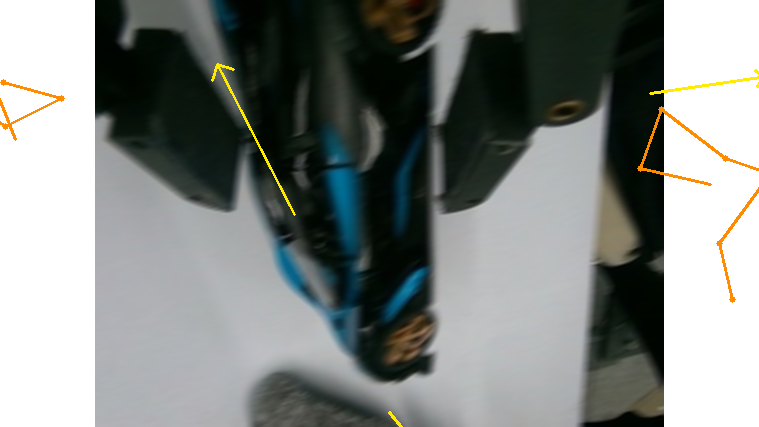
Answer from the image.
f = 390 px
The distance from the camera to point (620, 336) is forty-eight inches.
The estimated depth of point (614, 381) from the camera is fifty-four inches.
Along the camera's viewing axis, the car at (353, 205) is three inches out.
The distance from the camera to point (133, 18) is four inches.
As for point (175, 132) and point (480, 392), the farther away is point (480, 392).
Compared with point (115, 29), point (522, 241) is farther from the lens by five inches.
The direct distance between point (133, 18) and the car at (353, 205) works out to three inches.
